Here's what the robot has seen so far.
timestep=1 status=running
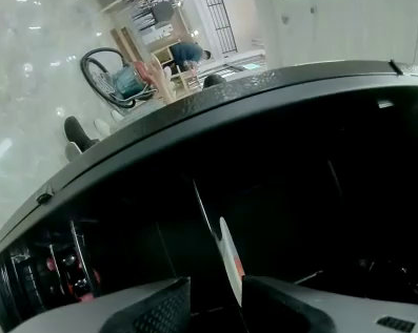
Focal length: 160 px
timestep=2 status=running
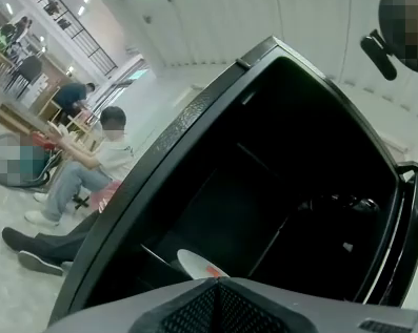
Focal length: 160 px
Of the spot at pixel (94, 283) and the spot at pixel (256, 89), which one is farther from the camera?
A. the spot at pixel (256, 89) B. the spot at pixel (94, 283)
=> A
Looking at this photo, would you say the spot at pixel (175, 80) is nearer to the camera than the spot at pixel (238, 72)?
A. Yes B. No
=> B
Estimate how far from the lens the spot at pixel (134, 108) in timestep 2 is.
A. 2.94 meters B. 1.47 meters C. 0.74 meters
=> A
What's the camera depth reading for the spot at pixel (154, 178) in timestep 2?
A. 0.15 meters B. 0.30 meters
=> A
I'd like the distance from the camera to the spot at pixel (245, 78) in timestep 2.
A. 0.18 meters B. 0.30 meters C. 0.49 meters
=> A
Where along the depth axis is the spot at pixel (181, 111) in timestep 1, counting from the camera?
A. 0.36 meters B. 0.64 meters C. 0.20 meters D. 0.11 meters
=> D
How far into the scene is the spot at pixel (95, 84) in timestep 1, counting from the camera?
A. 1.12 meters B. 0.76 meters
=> A
